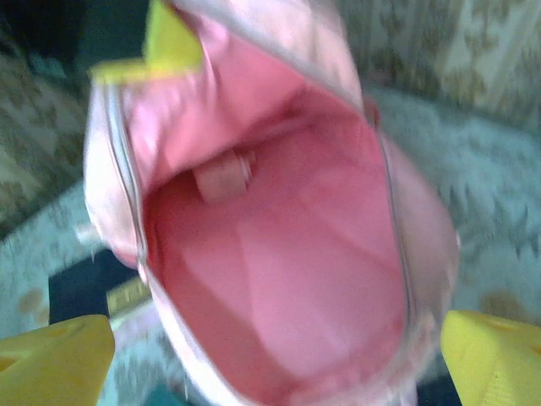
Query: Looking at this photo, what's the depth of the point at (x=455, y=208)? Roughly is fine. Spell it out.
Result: forty-four centimetres
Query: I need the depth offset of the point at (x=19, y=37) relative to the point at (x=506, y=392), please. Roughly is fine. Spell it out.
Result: nine centimetres
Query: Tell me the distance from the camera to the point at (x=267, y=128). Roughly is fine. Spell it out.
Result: forty-six centimetres
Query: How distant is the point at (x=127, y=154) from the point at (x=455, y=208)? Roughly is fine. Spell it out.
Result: forty-one centimetres
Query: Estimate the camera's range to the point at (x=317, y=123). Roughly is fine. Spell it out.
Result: forty-five centimetres
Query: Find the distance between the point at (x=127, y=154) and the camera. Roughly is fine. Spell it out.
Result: twenty centimetres
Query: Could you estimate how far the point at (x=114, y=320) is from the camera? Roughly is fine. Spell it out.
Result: forty-two centimetres
